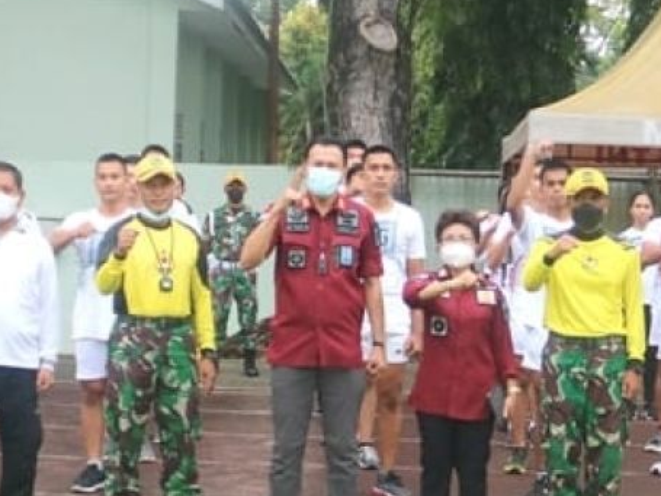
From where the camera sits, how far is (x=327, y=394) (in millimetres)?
7309

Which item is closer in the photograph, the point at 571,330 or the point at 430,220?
the point at 571,330

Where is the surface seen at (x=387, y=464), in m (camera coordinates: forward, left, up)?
(9.16, -0.34, -1.31)

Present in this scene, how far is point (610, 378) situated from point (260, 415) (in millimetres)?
5890

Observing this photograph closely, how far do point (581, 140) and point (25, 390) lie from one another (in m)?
8.11

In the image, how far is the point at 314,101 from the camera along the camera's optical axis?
4890 centimetres

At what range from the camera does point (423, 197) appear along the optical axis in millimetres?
18790

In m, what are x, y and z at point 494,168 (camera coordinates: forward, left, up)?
(24.94, -2.72, 1.33)

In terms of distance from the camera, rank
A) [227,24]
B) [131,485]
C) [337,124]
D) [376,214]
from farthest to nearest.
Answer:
[227,24], [337,124], [376,214], [131,485]

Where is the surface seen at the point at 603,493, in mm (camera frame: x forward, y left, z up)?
(7336, -1320, -1185)

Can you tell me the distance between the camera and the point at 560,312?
7.51 m

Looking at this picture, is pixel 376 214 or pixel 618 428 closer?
pixel 618 428

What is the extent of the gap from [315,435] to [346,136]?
5.51m

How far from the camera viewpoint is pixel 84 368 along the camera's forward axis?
9.16m

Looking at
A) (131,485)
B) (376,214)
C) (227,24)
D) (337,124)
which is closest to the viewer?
(131,485)

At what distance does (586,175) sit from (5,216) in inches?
114

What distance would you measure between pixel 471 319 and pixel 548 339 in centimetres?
52

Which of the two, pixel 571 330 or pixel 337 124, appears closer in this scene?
pixel 571 330

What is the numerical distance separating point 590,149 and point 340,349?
10335 mm

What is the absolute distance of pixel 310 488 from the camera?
9443 mm

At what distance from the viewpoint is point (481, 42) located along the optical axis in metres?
23.3

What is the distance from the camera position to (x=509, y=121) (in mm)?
24399

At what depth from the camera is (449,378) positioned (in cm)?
732
